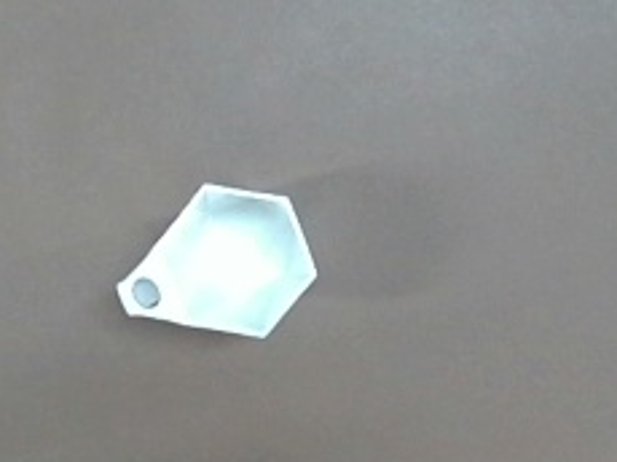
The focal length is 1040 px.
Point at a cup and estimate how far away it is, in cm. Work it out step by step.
Pixel: (223, 261)
Edges: (150, 247), (316, 275)
Span in the image = sqrt((316 - 150)**2 + (275 - 247)**2) = 168 px
Actual span ~ 10.4 cm
Distance from the camera = focal length * actual span / span in the image = 1040 * 10.4 / 168 = 64.4 cm
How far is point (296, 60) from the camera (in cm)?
64.1
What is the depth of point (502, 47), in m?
0.64
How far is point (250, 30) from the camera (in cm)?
63.9
